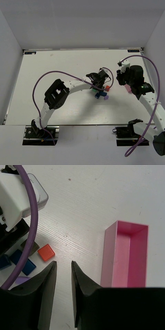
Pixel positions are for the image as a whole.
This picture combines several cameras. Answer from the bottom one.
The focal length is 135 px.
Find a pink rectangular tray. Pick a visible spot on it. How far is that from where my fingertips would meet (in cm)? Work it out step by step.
Where the fingertips would meet: at (63, 264), depth ≈ 14.9 cm
Pink rectangular tray: at (126, 254), depth ≈ 35.0 cm
Forward = object depth − fingertip depth = 35.0 − 14.9 = 20.1 cm
Right of the fingertips ≈ 15.4 cm
Down from the fingertips ≈ -0.3 cm
Total distance = √(forward² + right² + down²) = √(20.1² + 15.4² + (-0.3)²) = 25.3 cm
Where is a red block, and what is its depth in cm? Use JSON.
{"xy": [46, 252], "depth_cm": 30.3}
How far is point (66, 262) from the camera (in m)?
0.334
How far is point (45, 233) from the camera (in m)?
0.338
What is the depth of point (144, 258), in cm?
28.9
